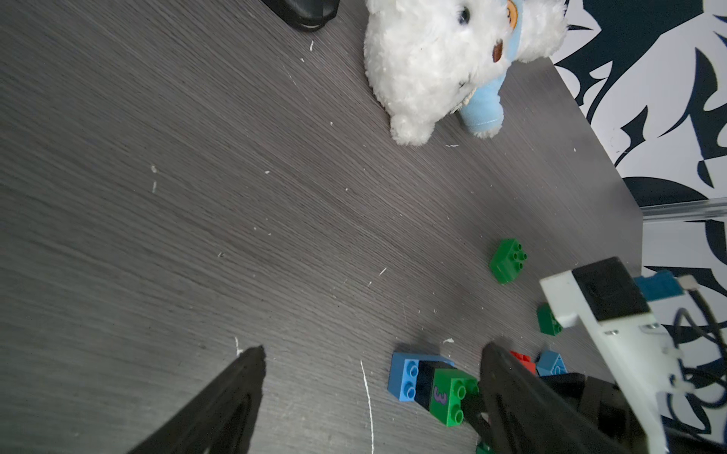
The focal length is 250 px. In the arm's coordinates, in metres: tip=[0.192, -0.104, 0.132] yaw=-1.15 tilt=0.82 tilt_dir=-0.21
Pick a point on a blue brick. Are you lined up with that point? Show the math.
Blue brick: pixel (405, 361)
Where the gripper would land, going straight down: (287, 311)
Offset right in the image ≈ 0.098 m
Offset up in the image ≈ -0.046 m
Image right, in the arm's axes = (cos(yaw), sin(yaw)) = (cos(-1.15), sin(-1.15)) = (0.408, -0.913)
Image up, in the arm's axes = (-sin(yaw), cos(yaw)) = (0.913, 0.408)
Move = offset right · image right + offset up · image up = 0.098 · (0.408, -0.913) + (-0.046) · (0.913, 0.408) = (-0.002, -0.108) m
New position = tip + move = (0.192, -0.104) + (-0.002, -0.108) = (0.190, -0.212) m
Distance to move = √((-0.002)² + (-0.108)²) = 0.108 m
Lined up (within 0.02 m)? 0.108 ≥ 0.02, so no
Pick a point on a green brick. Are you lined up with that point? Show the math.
Green brick: pixel (508, 260)
Where the gripper would land, going straight down: (287, 311)
Offset right in the image ≈ 0.265 m
Offset up in the image ≈ 0.036 m
Image right, in the arm's axes = (cos(yaw), sin(yaw)) = (cos(-1.15), sin(-1.15)) = (0.408, -0.913)
Image up, in the arm's axes = (-sin(yaw), cos(yaw)) = (0.913, 0.408)
Move = offset right · image right + offset up · image up = 0.265 · (0.408, -0.913) + 0.036 · (0.913, 0.408) = (0.141, -0.227) m
New position = tip + move = (0.192, -0.104) + (0.141, -0.227) = (0.333, -0.331) m
Distance to move = √(0.141² + (-0.227)²) = 0.267 m
Lined up (within 0.02 m)? 0.267 ≥ 0.02, so no
